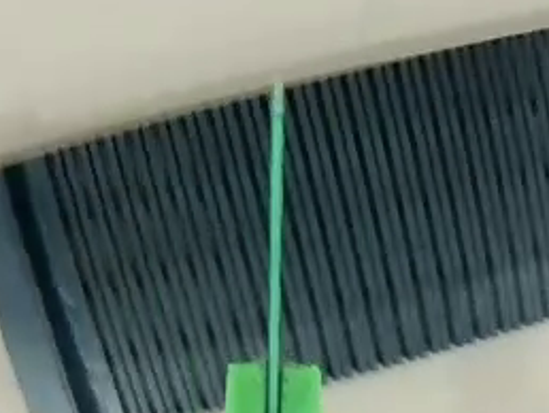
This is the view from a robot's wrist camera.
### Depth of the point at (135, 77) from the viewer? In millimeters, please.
approximately 438 mm

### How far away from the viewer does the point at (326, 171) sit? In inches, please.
approximately 17 in

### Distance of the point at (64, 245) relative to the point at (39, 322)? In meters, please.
approximately 0.05 m

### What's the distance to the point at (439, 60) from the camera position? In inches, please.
approximately 17 in

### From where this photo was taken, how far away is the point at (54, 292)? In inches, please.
approximately 17 in

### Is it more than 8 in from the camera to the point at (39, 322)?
yes

